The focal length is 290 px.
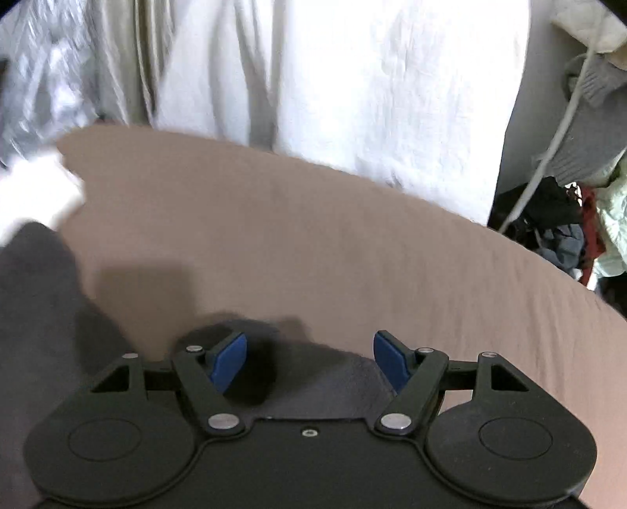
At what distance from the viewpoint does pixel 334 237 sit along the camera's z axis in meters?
0.29

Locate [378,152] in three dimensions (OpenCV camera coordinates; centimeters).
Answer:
(14.4, -23.9, 54.8)

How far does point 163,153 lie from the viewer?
0.37m

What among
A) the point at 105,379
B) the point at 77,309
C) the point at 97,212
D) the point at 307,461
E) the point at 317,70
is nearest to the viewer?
the point at 307,461

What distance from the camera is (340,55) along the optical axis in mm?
450

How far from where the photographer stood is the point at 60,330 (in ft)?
0.60

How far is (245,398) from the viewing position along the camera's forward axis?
184 millimetres

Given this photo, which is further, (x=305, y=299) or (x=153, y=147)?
(x=153, y=147)

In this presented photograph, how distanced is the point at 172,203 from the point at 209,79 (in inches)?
19.78

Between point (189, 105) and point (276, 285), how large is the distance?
0.65 metres

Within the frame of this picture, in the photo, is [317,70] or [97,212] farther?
[317,70]

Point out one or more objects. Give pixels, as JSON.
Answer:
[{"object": "white curtain", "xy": [372, 86]}]

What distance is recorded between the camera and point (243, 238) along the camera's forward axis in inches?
10.95

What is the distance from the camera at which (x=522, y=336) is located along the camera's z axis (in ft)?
0.79

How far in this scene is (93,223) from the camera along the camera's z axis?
267mm

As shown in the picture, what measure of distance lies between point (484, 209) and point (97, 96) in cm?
128.6

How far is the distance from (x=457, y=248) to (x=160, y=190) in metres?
0.36

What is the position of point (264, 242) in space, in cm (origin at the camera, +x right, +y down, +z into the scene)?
(-4.1, -2.7, 27.8)
